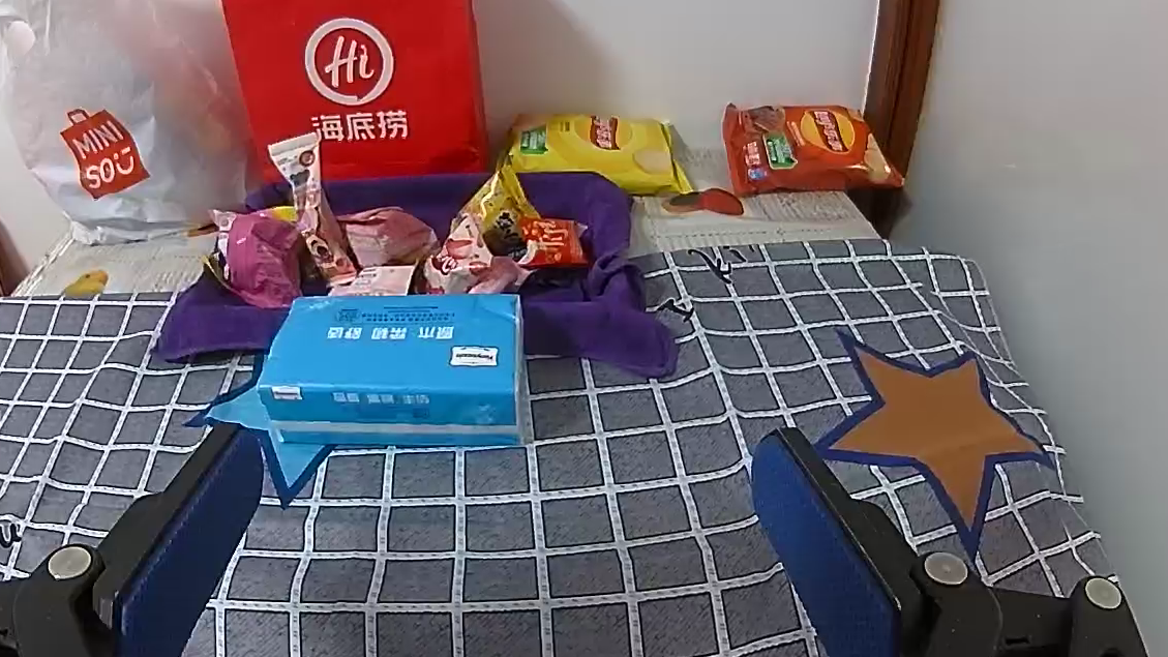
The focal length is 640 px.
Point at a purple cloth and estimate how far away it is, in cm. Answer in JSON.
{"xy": [585, 309], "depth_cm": 42.1}
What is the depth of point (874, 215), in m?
0.697
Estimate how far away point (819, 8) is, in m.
0.607
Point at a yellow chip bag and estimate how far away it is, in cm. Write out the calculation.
Location: (625, 151)
Edges: (509, 148), (675, 158)
Apparent size = √((675 − 509)² + (158 − 148)²) = 166 px
Actual size ≈ 16.4 cm
Distance = focal length × actual size / apparent size = 640 × 16.4 / 166 = 63.2 cm
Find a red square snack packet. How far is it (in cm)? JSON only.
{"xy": [774, 146], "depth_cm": 61.4}
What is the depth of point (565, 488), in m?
0.344
